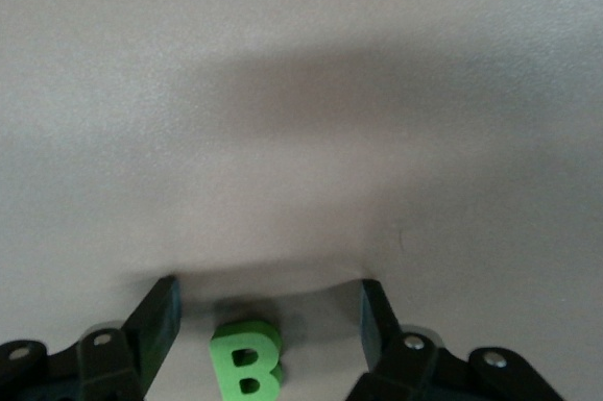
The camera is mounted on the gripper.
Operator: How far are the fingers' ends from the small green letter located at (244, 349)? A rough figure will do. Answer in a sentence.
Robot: The small green letter located at (244, 349) is 2 cm away.
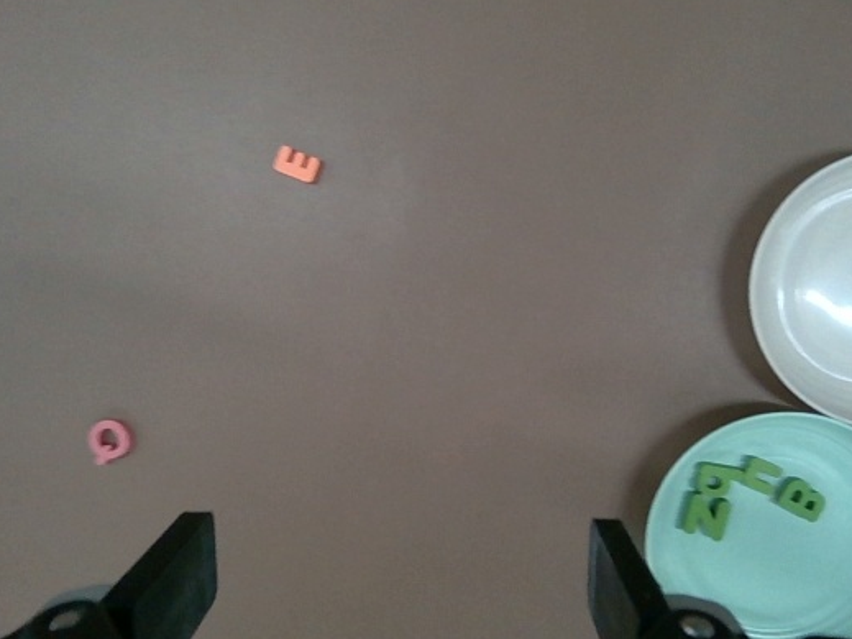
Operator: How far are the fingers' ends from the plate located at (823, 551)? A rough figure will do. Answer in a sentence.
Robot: The plate located at (823, 551) is 45 cm away.
